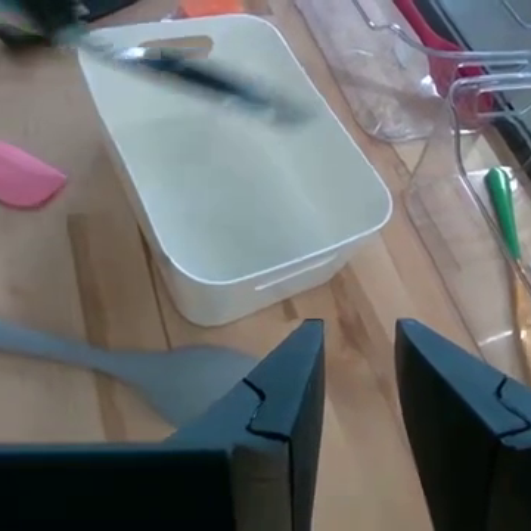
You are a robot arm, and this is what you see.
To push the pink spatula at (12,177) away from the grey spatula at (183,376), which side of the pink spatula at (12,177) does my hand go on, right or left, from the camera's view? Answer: right
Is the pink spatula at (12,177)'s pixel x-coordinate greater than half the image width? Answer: no
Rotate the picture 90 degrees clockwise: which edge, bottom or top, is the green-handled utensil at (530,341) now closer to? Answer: bottom
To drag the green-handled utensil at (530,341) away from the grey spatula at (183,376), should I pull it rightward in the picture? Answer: yes
